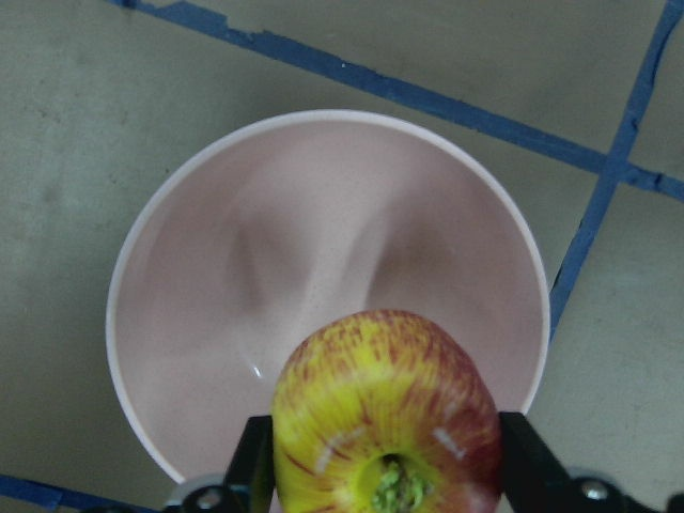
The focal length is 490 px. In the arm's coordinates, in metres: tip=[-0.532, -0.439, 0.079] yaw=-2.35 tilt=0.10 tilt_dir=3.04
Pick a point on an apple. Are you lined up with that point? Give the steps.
Apple: at (383, 410)
Where the gripper would land: (383, 435)
Offset right in the picture ≈ -0.003 m
Offset up in the picture ≈ 0.023 m
Picture right, in the arm's axes = (cos(yaw), sin(yaw)) = (cos(-2.35), sin(-2.35)) = (-0.703, -0.711)
Picture up, in the arm's axes = (-sin(yaw), cos(yaw)) = (0.711, -0.703)
Move = offset right × picture right + offset up × picture up = -0.003 × (-0.703, -0.711) + 0.023 × (0.711, -0.703) = (0.018, -0.014) m
New position = tip + move = (-0.532, -0.439) + (0.018, -0.014) = (-0.514, -0.453) m
Length of the move = √(0.018² + (-0.014)²) = 0.023 m
Lined up (within 0.02 m)? 0.023 ≥ 0.02, so no
